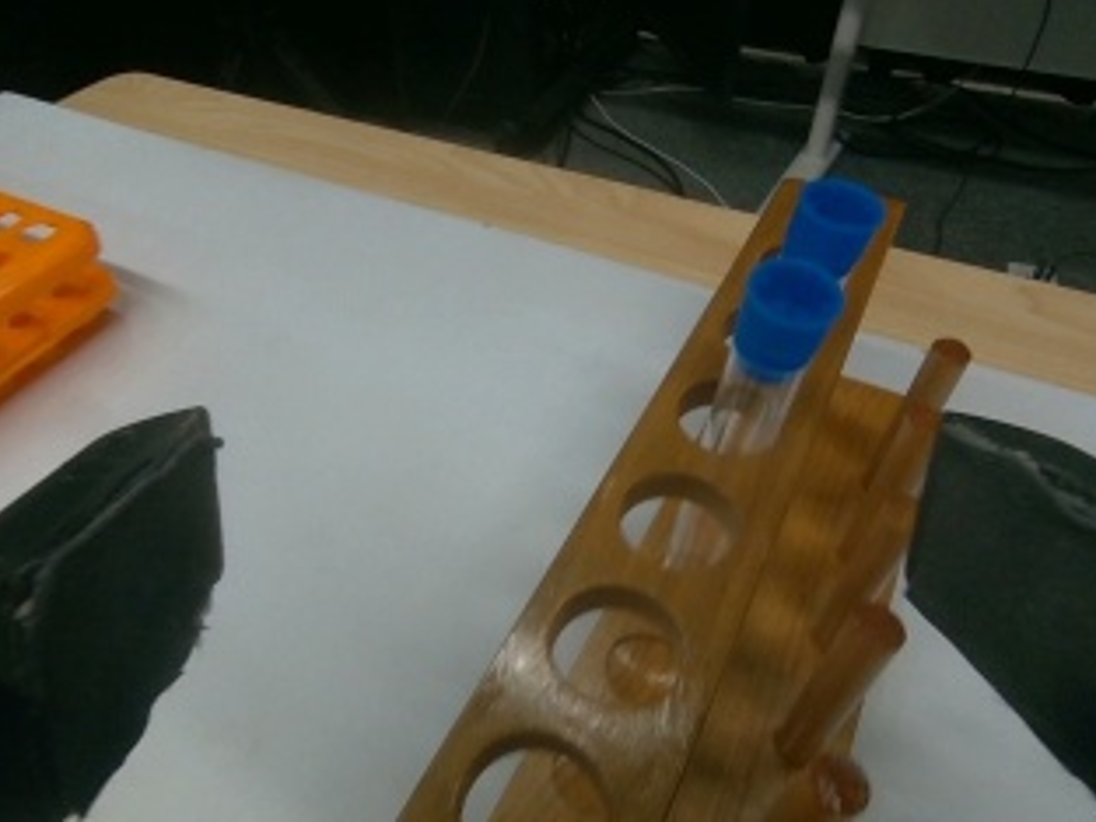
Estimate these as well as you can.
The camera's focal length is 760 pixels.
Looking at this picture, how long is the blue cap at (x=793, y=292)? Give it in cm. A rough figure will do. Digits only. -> 2
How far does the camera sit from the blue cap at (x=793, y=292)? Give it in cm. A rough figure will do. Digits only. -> 13
